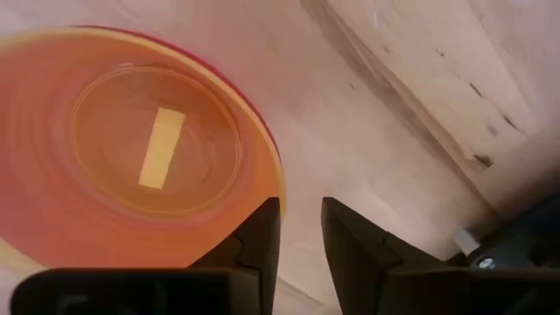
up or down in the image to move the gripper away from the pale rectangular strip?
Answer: Down.
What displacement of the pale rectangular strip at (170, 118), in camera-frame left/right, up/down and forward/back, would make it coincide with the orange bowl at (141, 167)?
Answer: 20 millimeters to the left, 25 millimeters down and 11 millimeters forward.
